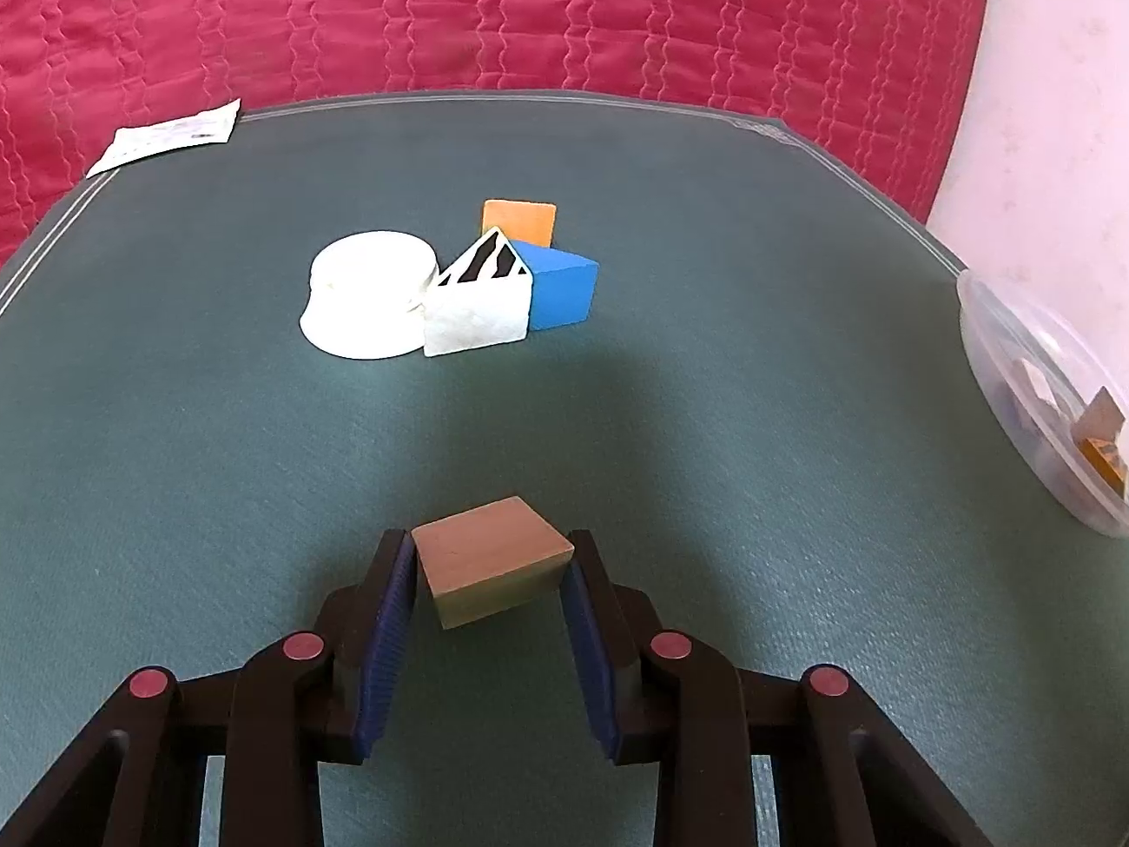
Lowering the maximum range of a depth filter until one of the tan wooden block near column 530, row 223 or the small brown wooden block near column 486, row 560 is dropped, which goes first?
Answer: the tan wooden block
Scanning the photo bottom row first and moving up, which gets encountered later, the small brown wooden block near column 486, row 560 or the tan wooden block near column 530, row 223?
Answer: the tan wooden block
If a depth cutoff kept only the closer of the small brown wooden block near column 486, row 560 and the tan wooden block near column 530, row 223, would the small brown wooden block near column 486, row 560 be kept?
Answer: yes
